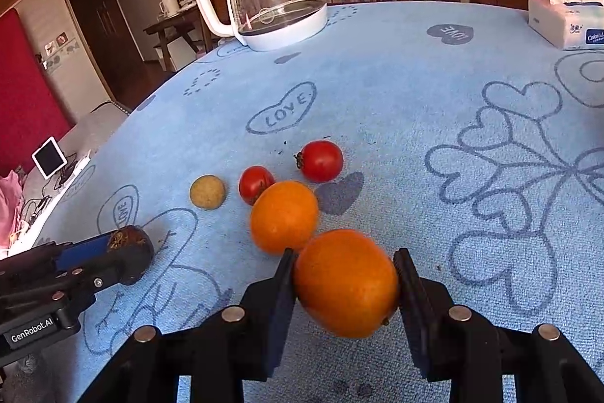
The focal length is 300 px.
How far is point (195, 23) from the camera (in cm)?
259.3
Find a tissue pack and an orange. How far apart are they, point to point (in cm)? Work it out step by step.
Tissue pack: at (574, 17), depth ≈ 24.1 cm
Orange: at (345, 284), depth ≈ 9.4 cm
Gap in the image plane ≈ 35.8 cm
Depth gap = 24.1 - 9.4 = 14.7 cm
Distance = √(gap in the image plane² + depth gap²) = √(35.8² + 14.7²) = 38.7 cm
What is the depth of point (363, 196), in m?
0.193
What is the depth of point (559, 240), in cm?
13.6
